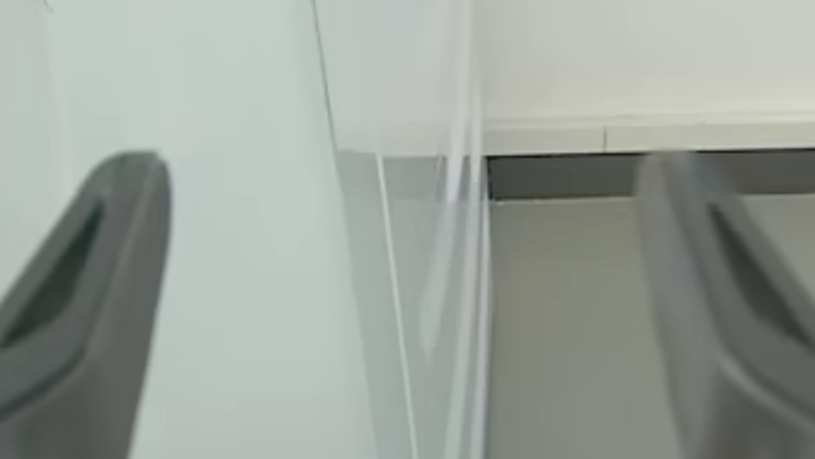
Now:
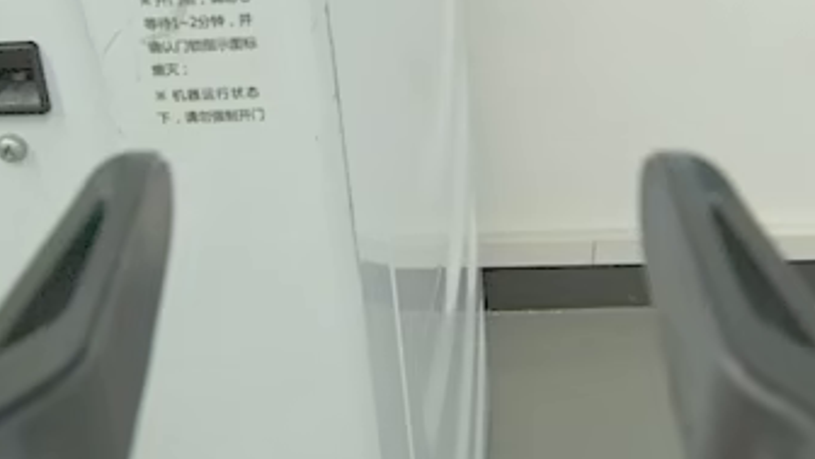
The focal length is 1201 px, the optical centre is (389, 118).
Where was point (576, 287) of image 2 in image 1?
[585, 176]
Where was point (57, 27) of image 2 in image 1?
out of view
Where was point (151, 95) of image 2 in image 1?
out of view
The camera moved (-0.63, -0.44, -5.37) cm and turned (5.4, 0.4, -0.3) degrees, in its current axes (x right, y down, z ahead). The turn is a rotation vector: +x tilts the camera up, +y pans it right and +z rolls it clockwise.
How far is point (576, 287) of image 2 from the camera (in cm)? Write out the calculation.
Match in image 1: (585, 176)
Lens distortion: small
Without the rotation = (585, 176) rotated by (-5.4, -0.4, 0.3) degrees = (578, 291)
Disparity in y = 291 - 287 = 4 px, too small to triangulate
Depth by eye: about 107.2 cm
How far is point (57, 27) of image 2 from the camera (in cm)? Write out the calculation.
Match in image 1: out of view, so can't triangulate
Depth by eye: about 34.0 cm
